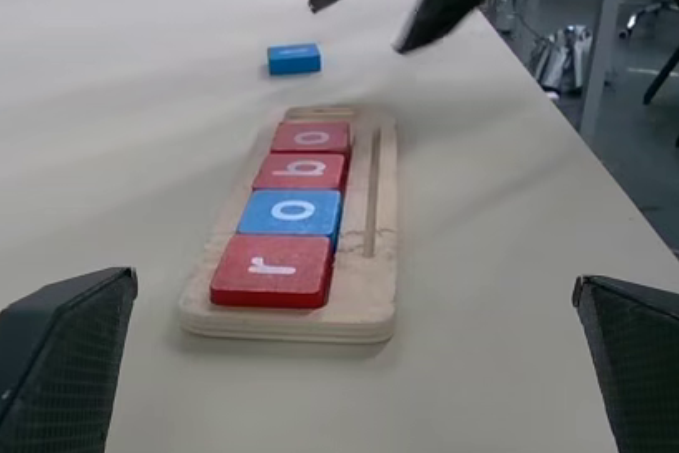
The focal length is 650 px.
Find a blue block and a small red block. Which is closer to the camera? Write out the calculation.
Blue block: at (301, 58), depth ≈ 36.5 cm
Small red block: at (264, 271), depth ≈ 18.4 cm
Depths: 18.4 < 36.5
Closer to the camera: small red block
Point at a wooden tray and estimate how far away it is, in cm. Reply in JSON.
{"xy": [356, 316], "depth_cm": 17.2}
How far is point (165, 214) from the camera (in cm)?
24.1
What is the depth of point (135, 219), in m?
0.240
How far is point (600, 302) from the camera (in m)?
0.095
